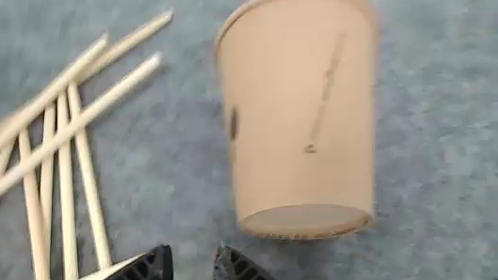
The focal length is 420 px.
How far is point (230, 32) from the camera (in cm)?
17.9
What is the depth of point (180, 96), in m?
0.237
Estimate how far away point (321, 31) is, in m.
0.161
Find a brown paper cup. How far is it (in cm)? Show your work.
Pixel: (296, 51)
Opposite edges: (224, 110), (373, 110)
Span in the image = 373 - 224 = 149 px
Actual span ≈ 6.0 cm
Distance from the camera = focal length × actual span / span in the image = 420 × 6.0 / 149 = 16.9 cm
